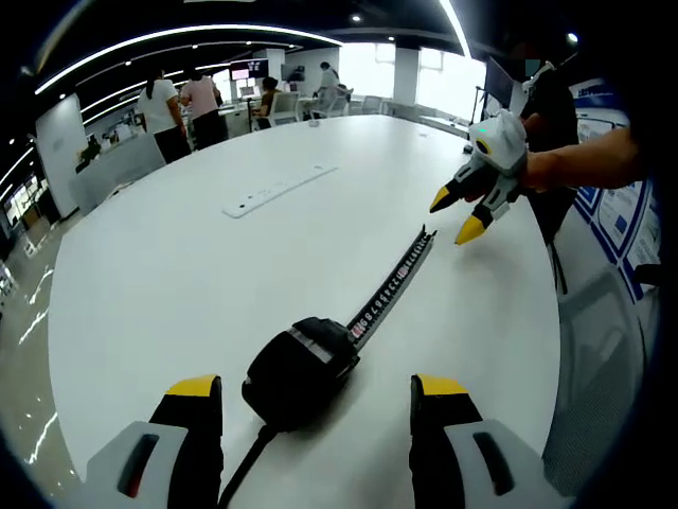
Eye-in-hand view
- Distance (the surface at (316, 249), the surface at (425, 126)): 66 in
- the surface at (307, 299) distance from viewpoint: 10 in
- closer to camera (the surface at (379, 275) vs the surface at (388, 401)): the surface at (388, 401)
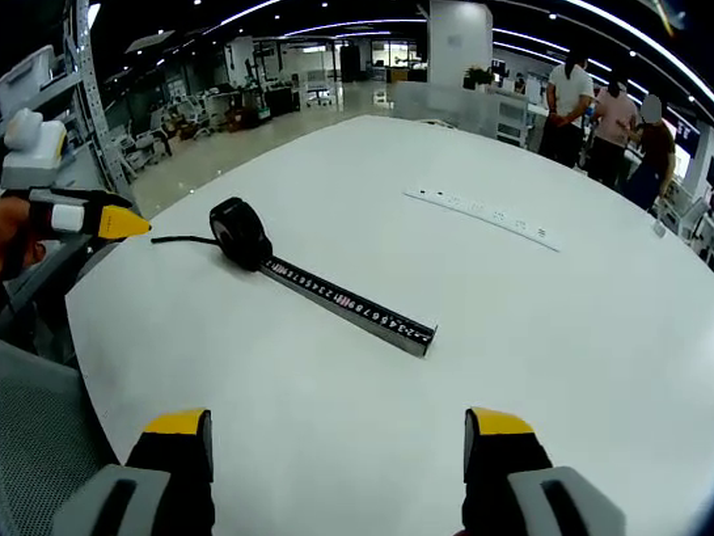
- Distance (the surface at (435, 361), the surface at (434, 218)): 10 in
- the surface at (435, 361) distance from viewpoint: 10 in
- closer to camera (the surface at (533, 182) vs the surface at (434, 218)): the surface at (434, 218)
